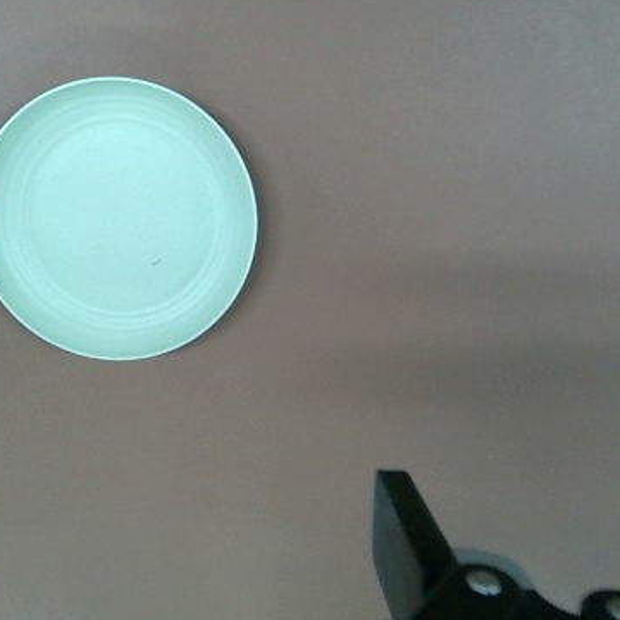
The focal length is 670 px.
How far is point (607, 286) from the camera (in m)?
0.55
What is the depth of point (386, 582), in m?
0.14
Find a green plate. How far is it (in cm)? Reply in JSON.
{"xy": [114, 212], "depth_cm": 54.2}
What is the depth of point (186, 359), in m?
0.57
